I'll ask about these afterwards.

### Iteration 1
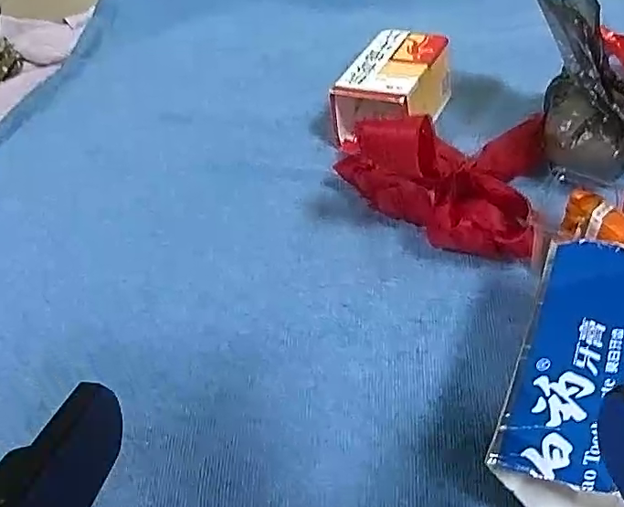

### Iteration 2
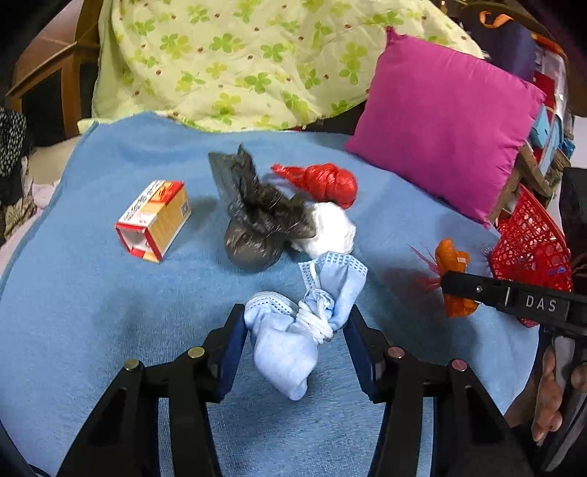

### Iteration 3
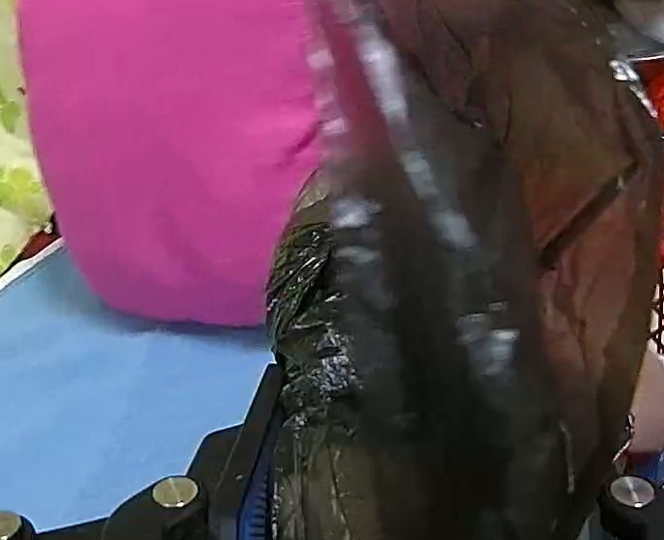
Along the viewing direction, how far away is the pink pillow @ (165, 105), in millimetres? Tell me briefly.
Looks like 400 mm.
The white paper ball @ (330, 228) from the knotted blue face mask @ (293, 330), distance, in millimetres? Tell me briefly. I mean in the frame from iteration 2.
110 mm or so.
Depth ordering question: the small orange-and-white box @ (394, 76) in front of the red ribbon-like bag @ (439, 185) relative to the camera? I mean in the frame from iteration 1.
No.
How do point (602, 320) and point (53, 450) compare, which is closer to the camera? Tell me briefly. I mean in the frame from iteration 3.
Point (602, 320) is closest.
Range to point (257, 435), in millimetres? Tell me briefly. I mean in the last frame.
Point (257, 435) sits about 94 mm away.
